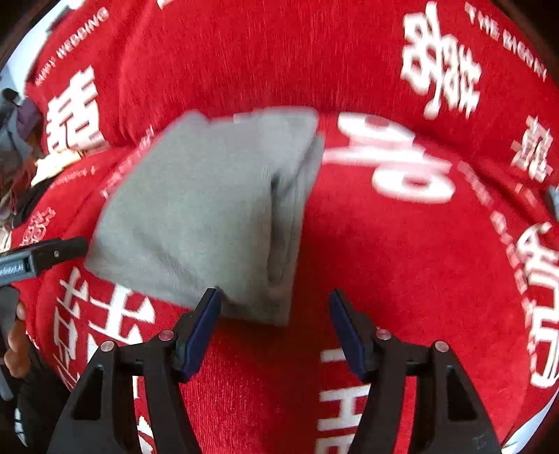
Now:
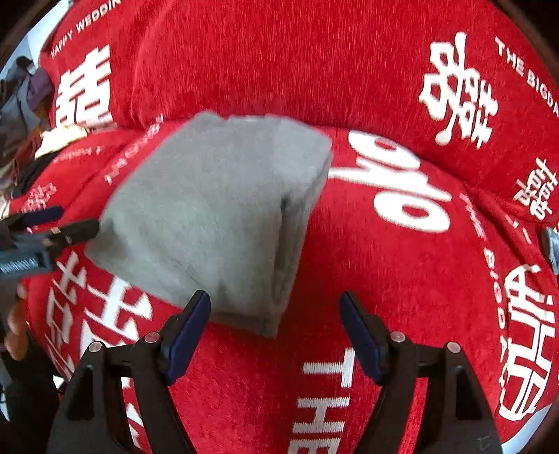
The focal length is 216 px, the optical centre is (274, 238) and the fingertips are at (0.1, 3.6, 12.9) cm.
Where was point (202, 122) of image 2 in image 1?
[189, 123]
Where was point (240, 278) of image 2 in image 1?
[237, 267]
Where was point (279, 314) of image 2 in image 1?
[287, 300]
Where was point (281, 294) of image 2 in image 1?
[283, 277]
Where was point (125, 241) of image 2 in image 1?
[122, 246]
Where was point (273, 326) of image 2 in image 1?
[282, 313]
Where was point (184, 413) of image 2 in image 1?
[196, 420]
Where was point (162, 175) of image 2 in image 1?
[154, 177]
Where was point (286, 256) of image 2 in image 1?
[284, 237]
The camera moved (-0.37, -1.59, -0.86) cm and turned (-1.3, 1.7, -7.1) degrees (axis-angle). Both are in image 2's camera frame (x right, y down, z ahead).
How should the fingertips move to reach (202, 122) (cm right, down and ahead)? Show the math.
In image 1: (189, 123)
Lens distortion: too large to triangulate
Depth by eye ≈ 26.8 cm
Right of the camera ≈ -10.5 cm
Down from the camera ≈ -16.9 cm
Offset = (right, down, depth) - fingertips = (-10.5, -16.9, 26.8) - (0.1, 3.6, 12.9) = (-10.6, -20.5, 13.9) cm
Between the fingers? no
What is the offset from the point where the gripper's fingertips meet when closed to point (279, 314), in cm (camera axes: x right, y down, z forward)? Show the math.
In image 1: (287, 300)
Lens distortion: small
With the camera's turn undone = (287, 300) rotated by (1.3, -1.7, 7.1) degrees = (273, 295)
Shift in y = 295 - 314 = -19 px
Pixels from centre = 295 - 238 = 57 px
Depth = (focal length × move down - pixels from centre × move ahead) / shift = (216 × (-1.59) - 57 × (-0.86)) / (-19) = (-343.44 - (-49.02)) / (-19) = -294.42 / (-19) = 15.5 cm
Right of the camera ≈ 0.4 cm
Down from the camera ≈ 5.7 cm
Offset = (right, down, depth) - fingertips = (0.4, 5.7, 15.5) - (0.1, 3.6, 12.9) = (0.3, 2.1, 2.6) cm
Between the fingers? no
